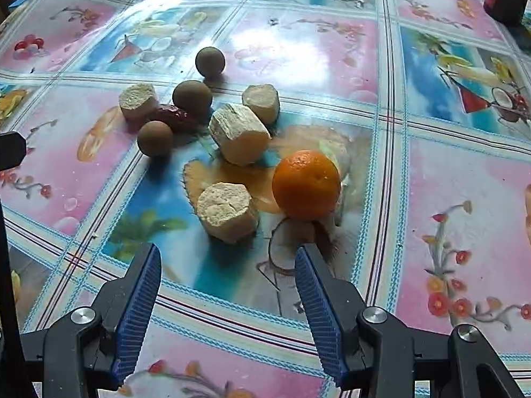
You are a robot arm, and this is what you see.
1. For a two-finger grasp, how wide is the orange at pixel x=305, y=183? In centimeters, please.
3.3 centimeters
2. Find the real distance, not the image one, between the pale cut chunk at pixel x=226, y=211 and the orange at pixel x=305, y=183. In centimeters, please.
3.9 centimeters
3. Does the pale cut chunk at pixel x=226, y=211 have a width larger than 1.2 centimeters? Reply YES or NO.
YES
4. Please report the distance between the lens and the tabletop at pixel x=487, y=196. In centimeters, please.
14.7 centimeters
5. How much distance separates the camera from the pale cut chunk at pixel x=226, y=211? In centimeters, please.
15.4 centimeters
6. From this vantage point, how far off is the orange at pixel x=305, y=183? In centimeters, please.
14.7 centimeters
